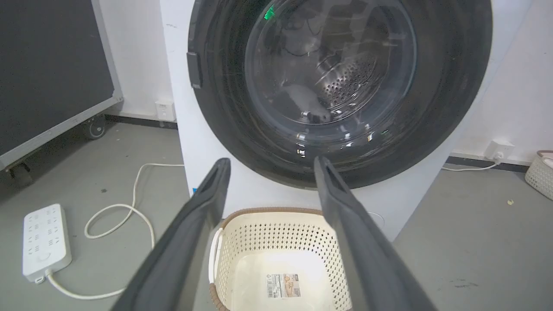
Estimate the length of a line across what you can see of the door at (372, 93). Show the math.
Real span ≈ 48.5 cm
Edges: (195, 93), (476, 93)
Span in the image = 476 - 195 = 281 px
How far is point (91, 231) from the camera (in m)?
0.609
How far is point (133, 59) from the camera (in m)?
0.983
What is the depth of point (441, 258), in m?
0.616
